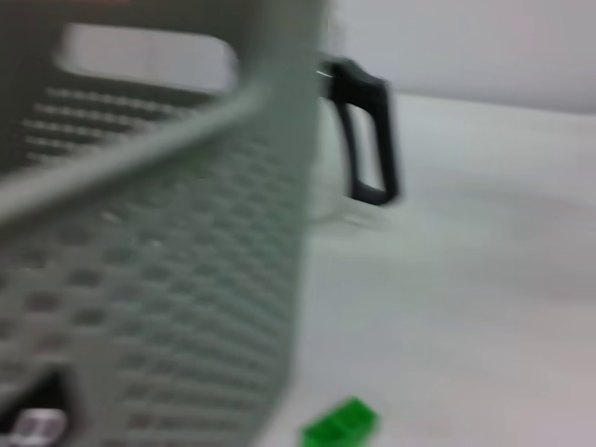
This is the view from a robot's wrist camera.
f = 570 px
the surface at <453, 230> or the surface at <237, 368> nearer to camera Going with the surface at <237, 368>.
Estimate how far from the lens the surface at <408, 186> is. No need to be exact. That's 50cm.
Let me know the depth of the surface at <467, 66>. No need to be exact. Approximately 75cm.
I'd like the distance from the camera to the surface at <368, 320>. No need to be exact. The camera is 33cm from the surface at <368, 320>.
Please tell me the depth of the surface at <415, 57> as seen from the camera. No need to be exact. 78cm from the camera.
